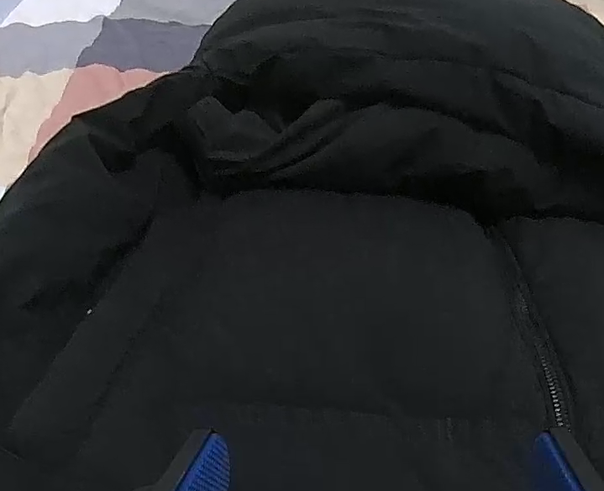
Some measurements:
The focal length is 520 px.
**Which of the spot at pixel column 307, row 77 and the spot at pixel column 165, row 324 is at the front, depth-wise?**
spot at pixel column 165, row 324

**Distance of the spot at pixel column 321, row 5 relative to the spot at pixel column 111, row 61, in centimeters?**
31

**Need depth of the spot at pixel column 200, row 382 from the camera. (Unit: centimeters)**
20

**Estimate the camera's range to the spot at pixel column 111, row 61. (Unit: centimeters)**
52

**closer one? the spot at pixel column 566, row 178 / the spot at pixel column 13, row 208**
spot at pixel column 13, row 208

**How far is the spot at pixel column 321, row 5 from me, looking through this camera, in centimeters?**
30

